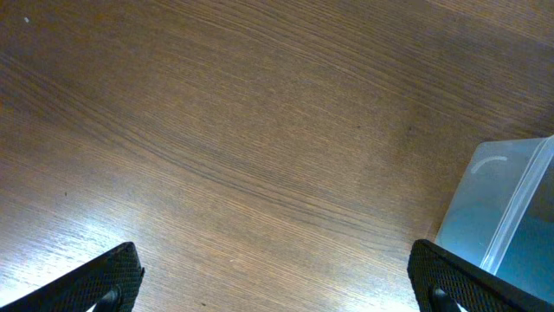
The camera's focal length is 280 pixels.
> What depth does the camera see point (371,176) at in inches? Round it. Return JSON.
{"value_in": 12}
> Please give distance of point (65,191) from point (511,271). Measure in inches. Round it. Return JSON.
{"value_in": 21}
> distance point (388,276) and point (371,176)
Measure in inches. Round it. Return JSON.
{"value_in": 5}
> Give the depth of point (403,256) relative to the camera. Measure in inches. Round it. Return JSON.
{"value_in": 13}
> Determine the distance from point (162,295) to point (403,256). Measure in inches. Round it. Return JSON.
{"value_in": 11}
> Let me know the depth of point (162,295). Measure in inches. Round it. Return JSON.
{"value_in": 13}
> i need the depth for point (388,276)
Measure in inches. Round it. Return JSON.
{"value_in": 13}
